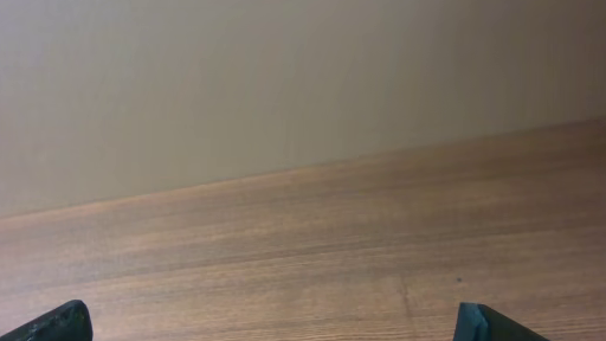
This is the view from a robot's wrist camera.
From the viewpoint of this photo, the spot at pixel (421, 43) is 56 cm away.
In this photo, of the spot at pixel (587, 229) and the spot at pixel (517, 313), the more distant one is the spot at pixel (587, 229).
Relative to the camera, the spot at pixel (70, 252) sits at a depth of 51 cm.
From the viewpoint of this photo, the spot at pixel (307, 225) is 47 cm away.
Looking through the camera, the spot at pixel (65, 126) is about 60 cm away.
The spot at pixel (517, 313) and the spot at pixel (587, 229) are 14 cm apart.
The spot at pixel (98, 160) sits 63 cm from the camera.
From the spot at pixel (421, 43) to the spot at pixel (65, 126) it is 57 cm.
